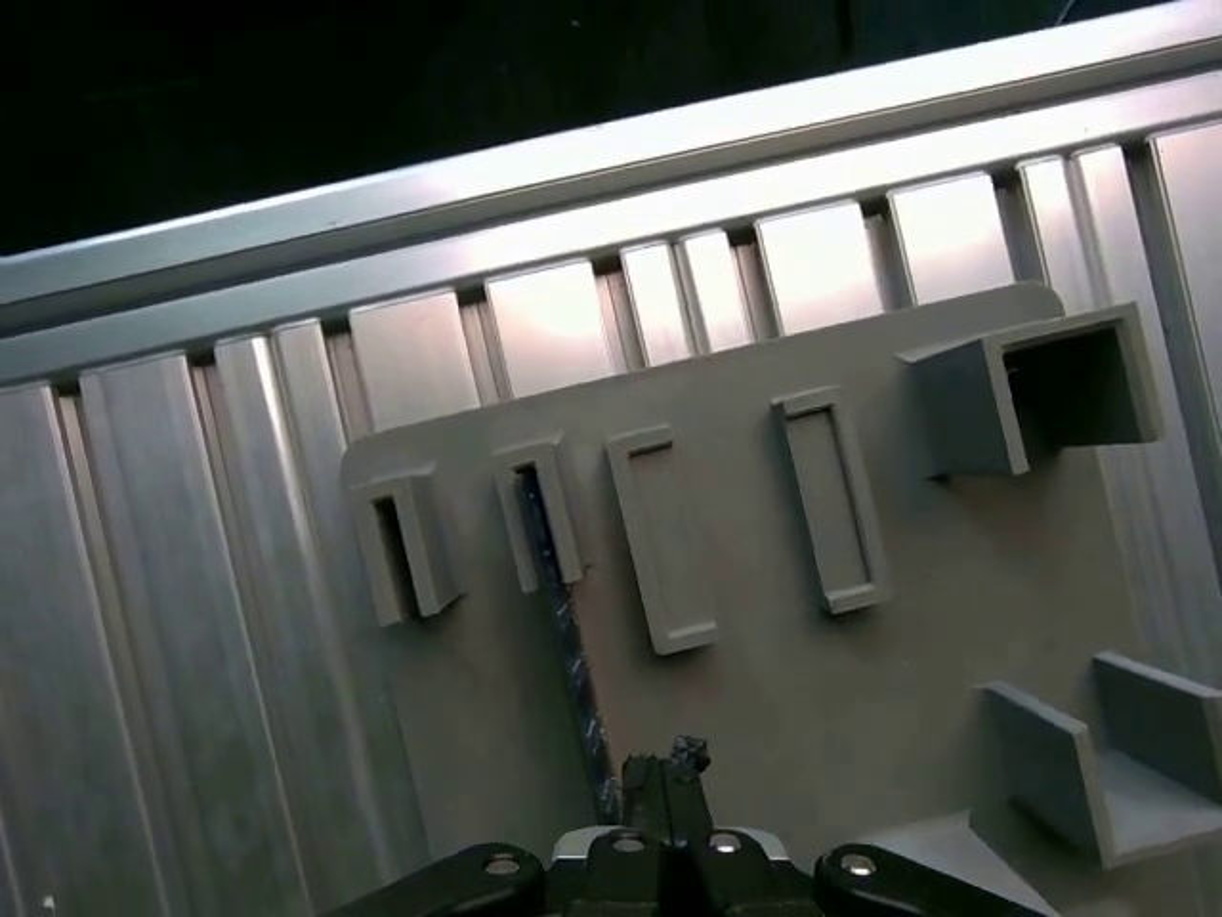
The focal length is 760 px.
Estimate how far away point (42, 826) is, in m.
0.212
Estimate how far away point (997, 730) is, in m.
0.208
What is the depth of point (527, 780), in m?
0.210
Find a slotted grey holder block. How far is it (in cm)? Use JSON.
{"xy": [1135, 797], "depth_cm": 18.8}
